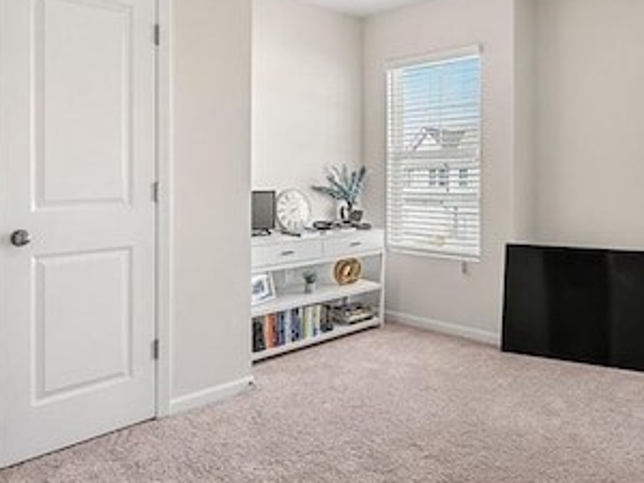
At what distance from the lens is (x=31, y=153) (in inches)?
112

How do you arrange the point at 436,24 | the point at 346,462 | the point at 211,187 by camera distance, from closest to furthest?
the point at 346,462, the point at 211,187, the point at 436,24

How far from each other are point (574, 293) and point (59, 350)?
2.93m

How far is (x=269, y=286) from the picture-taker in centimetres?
431

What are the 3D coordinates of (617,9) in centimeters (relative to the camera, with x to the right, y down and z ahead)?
(194, -152, 371)

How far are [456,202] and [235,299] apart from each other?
6.11ft

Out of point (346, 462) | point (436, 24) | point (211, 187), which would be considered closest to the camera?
point (346, 462)

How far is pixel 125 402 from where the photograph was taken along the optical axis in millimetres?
3226

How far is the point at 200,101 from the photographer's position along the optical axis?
333cm

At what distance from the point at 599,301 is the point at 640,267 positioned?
339mm

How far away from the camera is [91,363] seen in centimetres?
311

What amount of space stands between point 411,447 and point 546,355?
162 centimetres

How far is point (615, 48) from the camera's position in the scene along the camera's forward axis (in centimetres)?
375

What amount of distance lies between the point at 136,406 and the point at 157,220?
2.96ft

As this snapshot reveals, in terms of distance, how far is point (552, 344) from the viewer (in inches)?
156

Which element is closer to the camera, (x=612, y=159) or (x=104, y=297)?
(x=104, y=297)

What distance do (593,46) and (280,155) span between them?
2.38 meters

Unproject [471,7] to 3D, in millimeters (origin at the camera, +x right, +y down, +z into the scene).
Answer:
(1085, -1701, 4260)

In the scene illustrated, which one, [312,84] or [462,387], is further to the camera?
[312,84]

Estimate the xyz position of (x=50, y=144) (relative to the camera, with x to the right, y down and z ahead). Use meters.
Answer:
(-1.15, -0.43, 2.89)

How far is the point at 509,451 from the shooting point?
8.79 feet

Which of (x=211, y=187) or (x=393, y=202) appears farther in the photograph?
(x=393, y=202)

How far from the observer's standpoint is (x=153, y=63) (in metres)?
3.14
